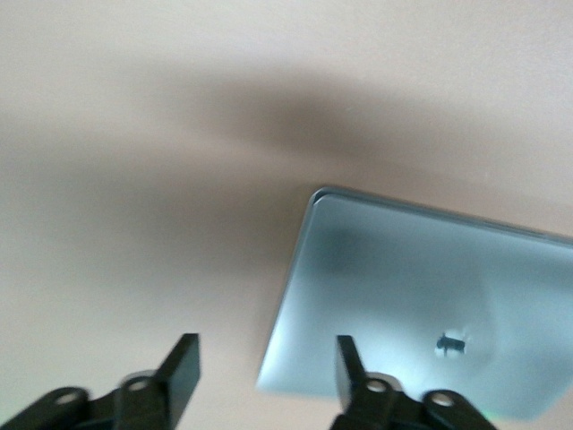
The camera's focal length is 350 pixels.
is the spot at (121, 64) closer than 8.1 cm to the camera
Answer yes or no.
No.
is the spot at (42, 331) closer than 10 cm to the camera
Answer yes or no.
No.
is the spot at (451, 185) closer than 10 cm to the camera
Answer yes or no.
No.
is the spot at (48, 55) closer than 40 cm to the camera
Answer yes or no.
Yes.
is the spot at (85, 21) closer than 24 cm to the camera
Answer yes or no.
Yes.
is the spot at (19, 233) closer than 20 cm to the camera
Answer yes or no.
No.
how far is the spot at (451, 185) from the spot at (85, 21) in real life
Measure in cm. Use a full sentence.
The 3D distance between the spot at (85, 21) and the spot at (451, 185) comes to 24.1 cm.
